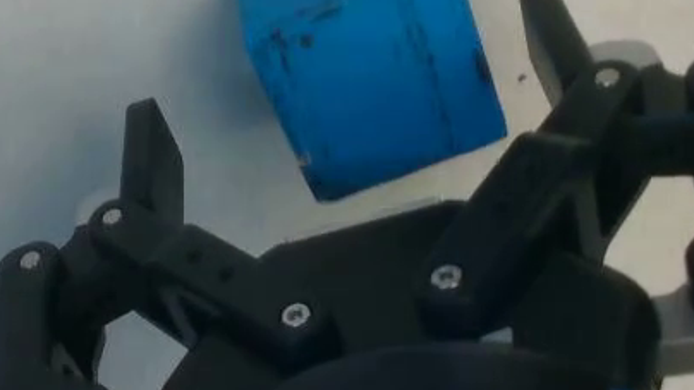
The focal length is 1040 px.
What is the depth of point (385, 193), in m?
0.316
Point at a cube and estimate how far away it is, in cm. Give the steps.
Position in the image: (366, 36)
Edge pixels: (259, 82), (469, 5)
Apparent span = √((469 − 259)² + (82 − 5)²) = 224 px
True span ≈ 4.8 cm
Depth = focal length × true span ÷ apparent span = 1040 × 4.8 ÷ 224 = 22.3 cm
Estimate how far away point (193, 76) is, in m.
0.292
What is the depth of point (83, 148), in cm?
30.4
